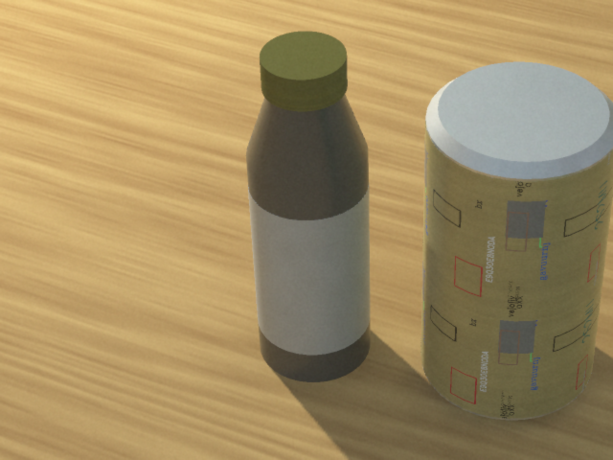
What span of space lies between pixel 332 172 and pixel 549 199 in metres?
0.077

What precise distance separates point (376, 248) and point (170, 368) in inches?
4.26

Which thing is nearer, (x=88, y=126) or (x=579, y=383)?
(x=579, y=383)

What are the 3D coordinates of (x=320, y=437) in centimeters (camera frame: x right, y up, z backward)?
(0.5, -7.7, -58.6)

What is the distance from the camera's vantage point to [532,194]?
0.515 metres

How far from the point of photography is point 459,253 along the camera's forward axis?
0.543 metres

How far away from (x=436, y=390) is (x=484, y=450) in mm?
32

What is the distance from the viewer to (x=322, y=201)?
21.70 inches

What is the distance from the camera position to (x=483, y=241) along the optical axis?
53.3 centimetres

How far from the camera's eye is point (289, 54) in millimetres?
538

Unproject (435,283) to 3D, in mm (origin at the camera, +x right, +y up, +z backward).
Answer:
(46, -19, -565)

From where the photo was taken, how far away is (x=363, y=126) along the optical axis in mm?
735

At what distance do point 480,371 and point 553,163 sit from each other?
96 mm

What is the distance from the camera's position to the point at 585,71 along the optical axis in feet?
2.505

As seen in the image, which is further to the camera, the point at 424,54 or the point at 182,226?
the point at 424,54

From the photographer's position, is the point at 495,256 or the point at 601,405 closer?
the point at 495,256

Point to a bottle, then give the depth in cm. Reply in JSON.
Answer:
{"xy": [309, 212], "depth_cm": 55.4}

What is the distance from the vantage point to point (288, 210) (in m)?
0.554
